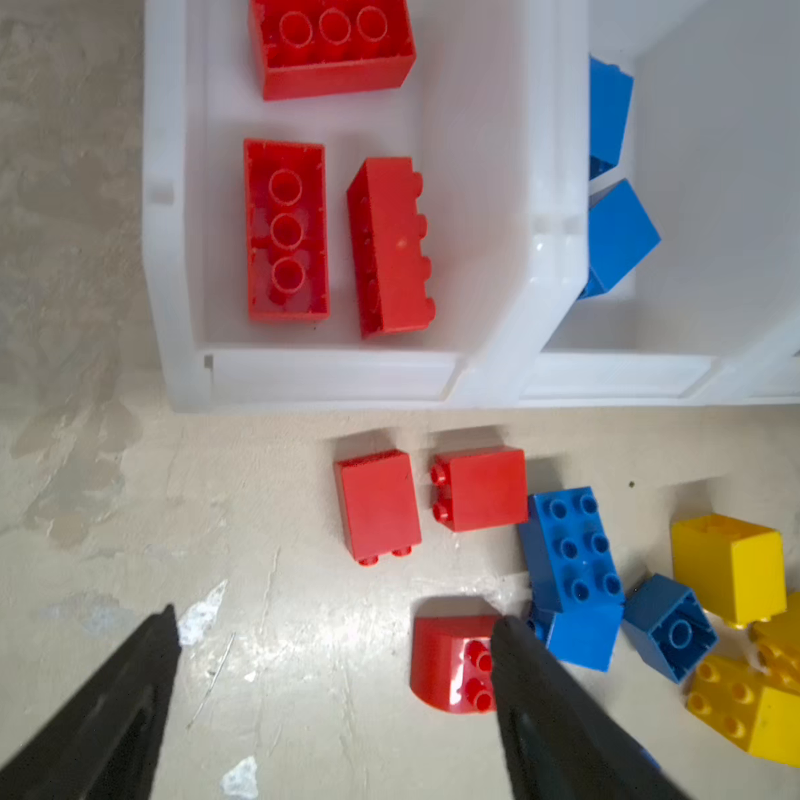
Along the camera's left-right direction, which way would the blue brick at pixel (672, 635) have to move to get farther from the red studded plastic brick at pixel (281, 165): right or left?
right
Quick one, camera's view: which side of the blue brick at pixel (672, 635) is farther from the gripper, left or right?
right
